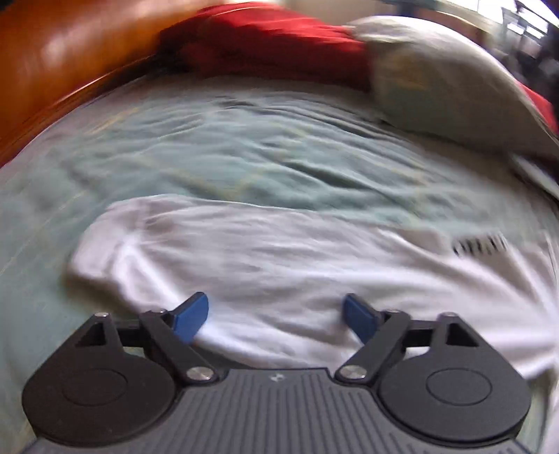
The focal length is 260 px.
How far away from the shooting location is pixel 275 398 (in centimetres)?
5.0

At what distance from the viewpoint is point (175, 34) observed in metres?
0.54

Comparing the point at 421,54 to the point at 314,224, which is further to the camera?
the point at 421,54

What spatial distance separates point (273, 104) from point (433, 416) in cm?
44.9

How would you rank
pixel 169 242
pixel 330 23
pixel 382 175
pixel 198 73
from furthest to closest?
pixel 330 23 → pixel 198 73 → pixel 382 175 → pixel 169 242

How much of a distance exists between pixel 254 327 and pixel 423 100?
1.406ft

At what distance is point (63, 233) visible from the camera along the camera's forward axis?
0.634 ft

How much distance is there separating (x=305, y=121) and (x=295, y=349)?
0.32 metres

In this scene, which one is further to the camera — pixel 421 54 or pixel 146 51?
pixel 146 51

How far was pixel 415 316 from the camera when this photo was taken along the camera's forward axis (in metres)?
0.15

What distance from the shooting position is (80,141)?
347mm

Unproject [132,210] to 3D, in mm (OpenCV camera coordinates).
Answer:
(-128, -22, 205)

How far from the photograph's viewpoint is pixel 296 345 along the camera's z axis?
5.49 inches

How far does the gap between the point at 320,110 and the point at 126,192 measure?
1.043 ft

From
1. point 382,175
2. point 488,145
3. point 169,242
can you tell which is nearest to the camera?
point 169,242

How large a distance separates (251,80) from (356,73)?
238 mm

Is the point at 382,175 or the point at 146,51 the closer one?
the point at 382,175

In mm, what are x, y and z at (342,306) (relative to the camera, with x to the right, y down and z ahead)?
(41, 44, 154)

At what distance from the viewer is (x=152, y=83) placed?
591mm

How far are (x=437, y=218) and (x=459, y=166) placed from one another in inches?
6.11

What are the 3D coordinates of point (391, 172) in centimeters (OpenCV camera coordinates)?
(13.0, -7.2, 27.2)

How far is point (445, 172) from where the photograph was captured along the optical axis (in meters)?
0.28

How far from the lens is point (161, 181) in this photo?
0.796 feet
